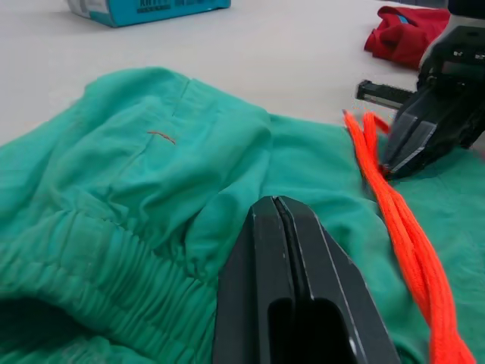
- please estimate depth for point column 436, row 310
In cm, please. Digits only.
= 8.1
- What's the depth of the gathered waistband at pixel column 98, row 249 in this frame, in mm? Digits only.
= 72
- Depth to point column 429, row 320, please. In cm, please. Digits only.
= 8.1
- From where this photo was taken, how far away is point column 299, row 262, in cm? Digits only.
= 6.3
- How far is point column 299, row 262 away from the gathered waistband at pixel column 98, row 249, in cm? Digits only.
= 4.8
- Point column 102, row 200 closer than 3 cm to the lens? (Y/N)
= N
